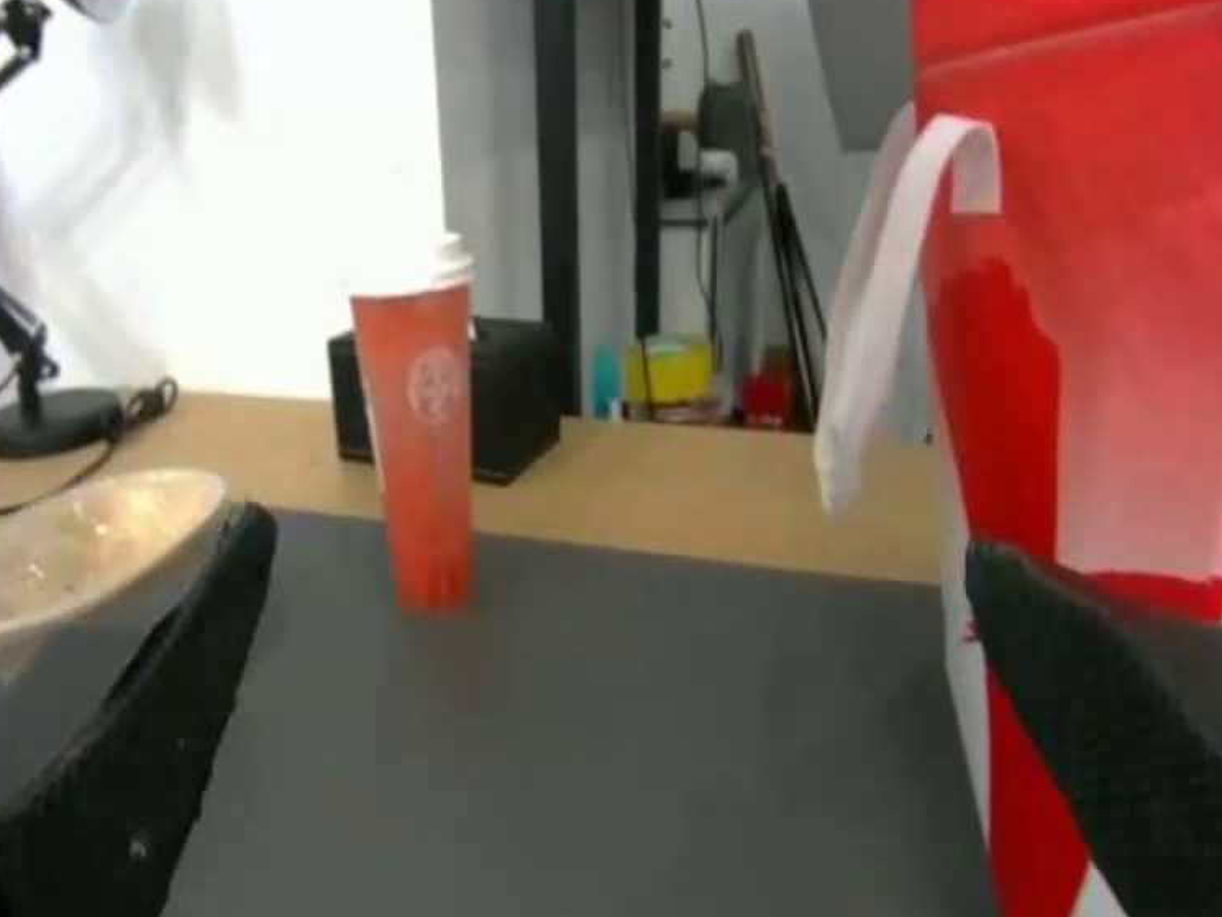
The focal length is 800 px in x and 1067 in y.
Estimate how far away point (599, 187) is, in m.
1.251
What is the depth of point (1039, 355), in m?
0.249
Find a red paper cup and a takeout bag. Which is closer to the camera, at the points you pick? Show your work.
Red paper cup: at (415, 445), depth ~ 52.5 cm
Takeout bag: at (1134, 322), depth ~ 21.7 cm
Compare the depths: 21.7 < 52.5
Closer: takeout bag
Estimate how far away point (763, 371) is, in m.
2.722
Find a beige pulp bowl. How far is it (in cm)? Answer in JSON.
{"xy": [59, 553], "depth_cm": 56.2}
